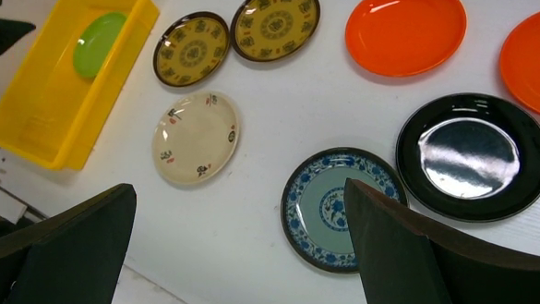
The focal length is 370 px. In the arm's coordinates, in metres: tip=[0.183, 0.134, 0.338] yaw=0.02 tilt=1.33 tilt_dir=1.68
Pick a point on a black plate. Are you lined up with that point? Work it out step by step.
Black plate: at (470, 151)
Going straight down, the gripper lands at: (355, 268)
Offset right in the image ≈ 0.145 m
Offset up in the image ≈ 0.118 m
Image right, in the arm's axes = (cos(yaw), sin(yaw)) = (cos(0.02), sin(0.02)) = (1.000, 0.020)
Image up, in the arm's axes = (-sin(yaw), cos(yaw)) = (-0.020, 1.000)
Move = offset right × image right + offset up × image up = 0.145 × (1.000, 0.020) + 0.118 × (-0.020, 1.000) = (0.143, 0.121) m
Goal = tip + move = (0.183, 0.134) + (0.143, 0.121) = (0.326, 0.255) m
Distance to move = √(0.143² + 0.121²) = 0.187 m
Lined up (within 0.02 m)? 0.187 ≥ 0.02, so no
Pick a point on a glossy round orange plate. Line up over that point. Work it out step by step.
Glossy round orange plate: at (407, 28)
Going straight down, the gripper lands at: (355, 268)
Offset right in the image ≈ 0.113 m
Offset up in the image ≈ 0.304 m
Image right, in the arm's axes = (cos(yaw), sin(yaw)) = (cos(0.02), sin(0.02)) = (1.000, 0.020)
Image up, in the arm's axes = (-sin(yaw), cos(yaw)) = (-0.020, 1.000)
Move = offset right × image right + offset up × image up = 0.113 × (1.000, 0.020) + 0.304 × (-0.020, 1.000) = (0.107, 0.306) m
Goal = tip + move = (0.183, 0.134) + (0.107, 0.306) = (0.290, 0.440) m
Distance to move = √(0.107² + 0.306²) = 0.324 m
Lined up before the move (within 0.02 m)? 0.324 ≥ 0.02, so no
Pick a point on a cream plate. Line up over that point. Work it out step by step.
Cream plate: at (196, 135)
Going straight down, the gripper lands at: (355, 268)
Offset right in the image ≈ -0.214 m
Offset up in the image ≈ 0.208 m
Image right, in the arm's axes = (cos(yaw), sin(yaw)) = (cos(0.02), sin(0.02)) = (1.000, 0.020)
Image up, in the arm's axes = (-sin(yaw), cos(yaw)) = (-0.020, 1.000)
Move = offset right × image right + offset up × image up = -0.214 × (1.000, 0.020) + 0.208 × (-0.020, 1.000) = (-0.218, 0.204) m
Goal = tip + move = (0.183, 0.134) + (-0.218, 0.204) = (-0.035, 0.338) m
Distance to move = √((-0.218)² + 0.204²) = 0.299 m
Lined up before the move (within 0.02 m)? 0.299 ≥ 0.02, so no
